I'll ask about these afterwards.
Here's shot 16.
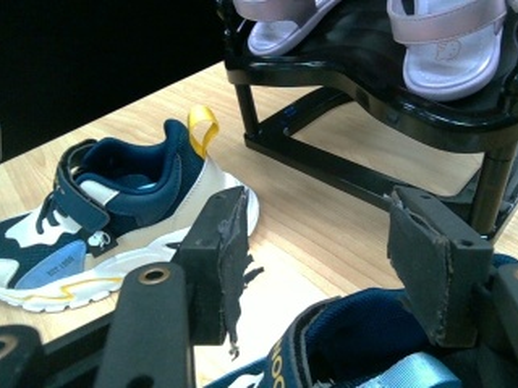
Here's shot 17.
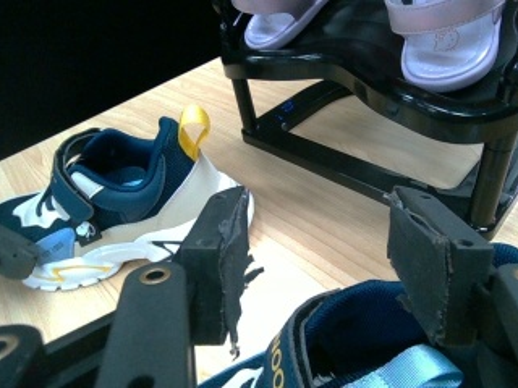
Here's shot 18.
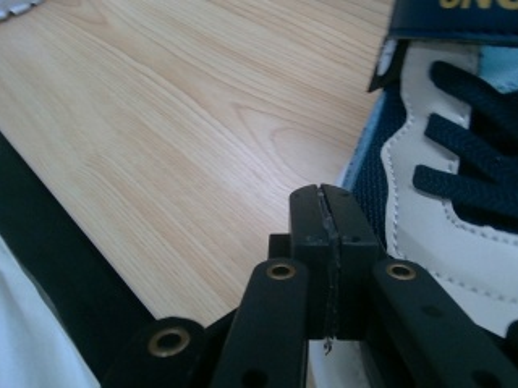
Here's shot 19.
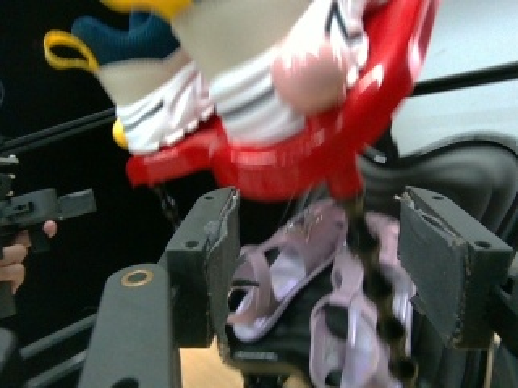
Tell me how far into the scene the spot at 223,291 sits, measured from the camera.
It's about 87 millimeters away.

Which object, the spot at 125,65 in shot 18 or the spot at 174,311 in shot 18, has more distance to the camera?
The spot at 125,65 in shot 18, by depth.

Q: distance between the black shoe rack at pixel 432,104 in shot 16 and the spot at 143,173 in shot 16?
About 217 millimeters.

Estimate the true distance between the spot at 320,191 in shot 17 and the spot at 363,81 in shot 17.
Somewhere around 115 millimeters.

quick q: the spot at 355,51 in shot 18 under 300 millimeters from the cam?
Yes

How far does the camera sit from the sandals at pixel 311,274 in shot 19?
That's 357 millimeters.

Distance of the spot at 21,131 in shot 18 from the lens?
I'd say 228 millimeters.

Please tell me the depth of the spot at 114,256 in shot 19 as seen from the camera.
1222 millimeters or so.

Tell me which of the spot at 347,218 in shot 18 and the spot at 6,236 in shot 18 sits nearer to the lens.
Closer: the spot at 347,218 in shot 18

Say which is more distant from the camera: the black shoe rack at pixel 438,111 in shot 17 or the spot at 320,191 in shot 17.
Farther: the spot at 320,191 in shot 17

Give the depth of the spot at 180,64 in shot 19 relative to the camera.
Somewhere near 260 millimeters.

